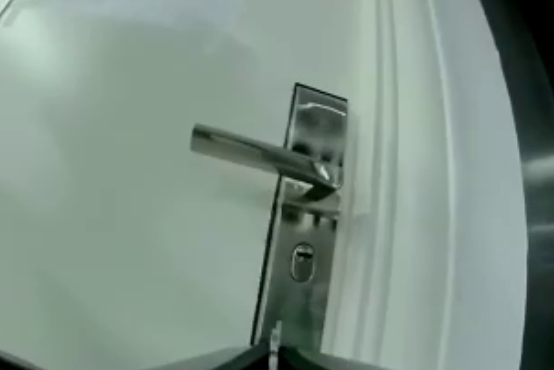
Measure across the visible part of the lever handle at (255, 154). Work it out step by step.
Physical size ≈ 11.1 cm
Opposite edges: (192, 136), (326, 174)
Size in the image = √((326 - 192)² + (174 - 136)²) = 139 px
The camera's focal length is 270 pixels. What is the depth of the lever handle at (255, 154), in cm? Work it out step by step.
Depth = focal length · physical size / size in the image = 270 · 11.1 / 139 = 21.6 cm
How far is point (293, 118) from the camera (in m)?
0.302
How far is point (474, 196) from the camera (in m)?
0.303
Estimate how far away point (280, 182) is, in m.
0.286
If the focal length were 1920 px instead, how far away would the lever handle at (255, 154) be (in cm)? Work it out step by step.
Depth = focal length · physical size / size in the image = 1920 · 11.1 / 139 = 153.3 cm
